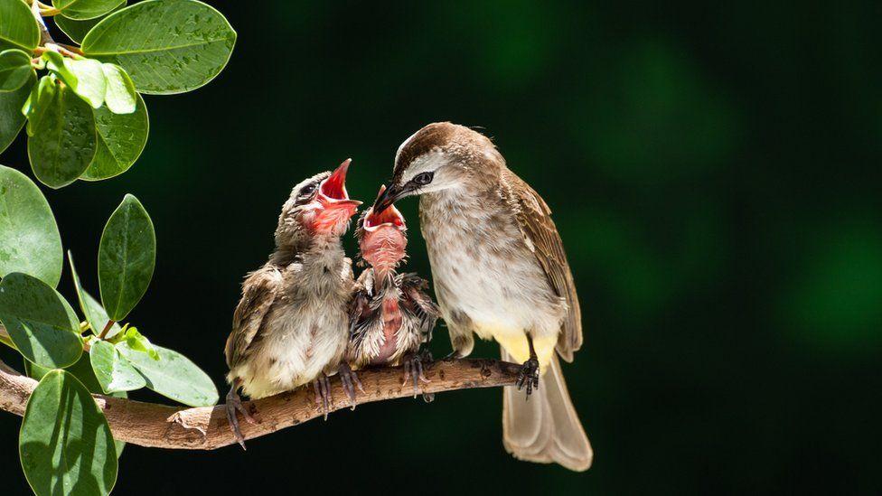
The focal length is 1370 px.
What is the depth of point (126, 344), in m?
0.53
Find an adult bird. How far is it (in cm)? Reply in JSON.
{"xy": [498, 279], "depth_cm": 69.7}
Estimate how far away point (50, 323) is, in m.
0.51
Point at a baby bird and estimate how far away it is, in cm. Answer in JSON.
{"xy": [295, 301], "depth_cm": 63.3}
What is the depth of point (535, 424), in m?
0.81
